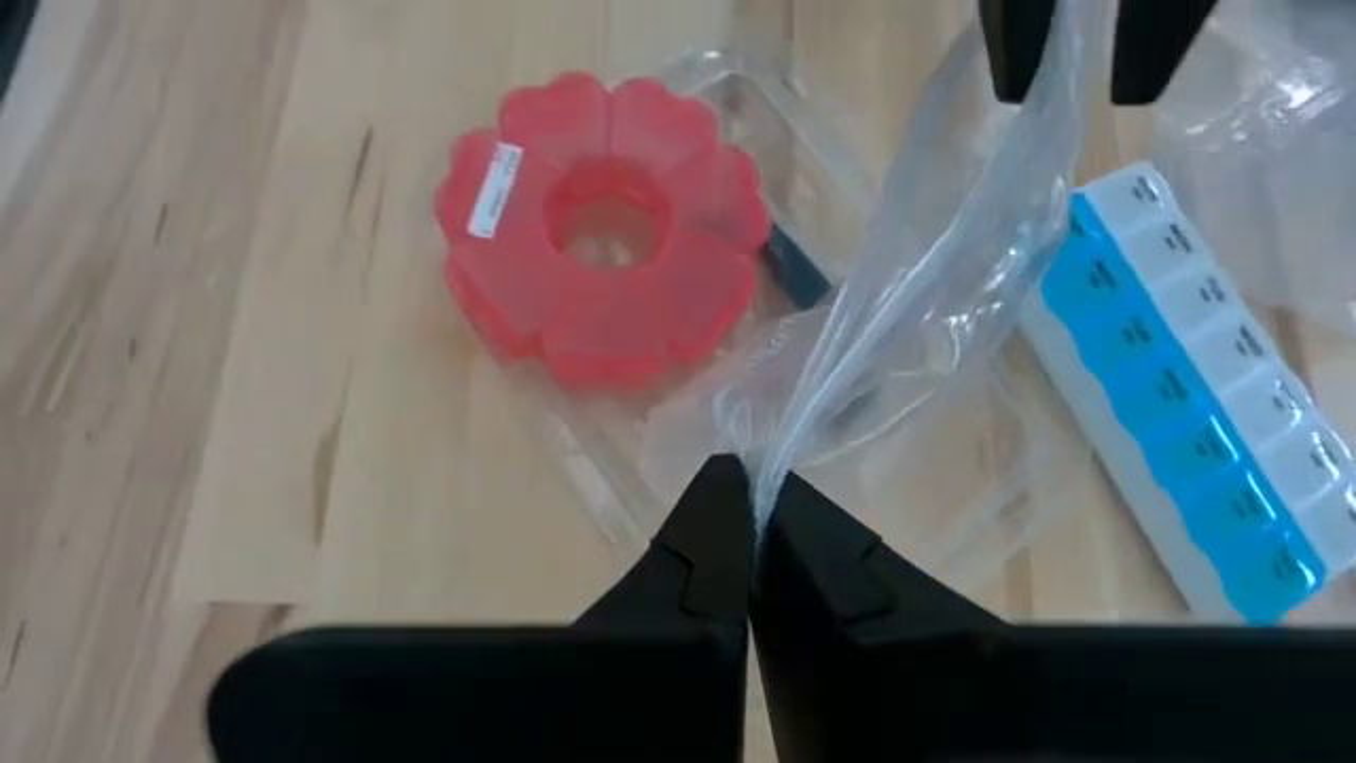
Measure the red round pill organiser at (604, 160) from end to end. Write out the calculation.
True size ≈ 12.2 cm
Edges: (452, 159), (751, 299)
Size in the image = √((751 − 452)² + (299 − 159)²) = 330 px
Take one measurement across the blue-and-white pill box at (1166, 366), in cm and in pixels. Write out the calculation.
True size ≈ 17.6 cm
Edges: (1072, 218), (1312, 595)
Size in the image = √((1312 − 1072)² + (595 − 218)²) = 447 px
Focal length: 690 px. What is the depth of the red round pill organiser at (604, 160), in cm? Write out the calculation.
Distance from the camera = focal length × true size ÷ size in the image = 690 × 12.2 ÷ 330 = 25.5 cm
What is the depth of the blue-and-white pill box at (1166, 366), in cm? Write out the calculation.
Distance from the camera = focal length × true size ÷ size in the image = 690 × 17.6 ÷ 447 = 27.2 cm
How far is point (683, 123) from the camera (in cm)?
27.0
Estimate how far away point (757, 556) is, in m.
0.086
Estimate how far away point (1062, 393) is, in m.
0.304
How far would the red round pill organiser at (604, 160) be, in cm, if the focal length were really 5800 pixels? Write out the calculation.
Distance from the camera = focal length × true size ÷ size in the image = 5800 × 12.2 ÷ 330 = 214.4 cm
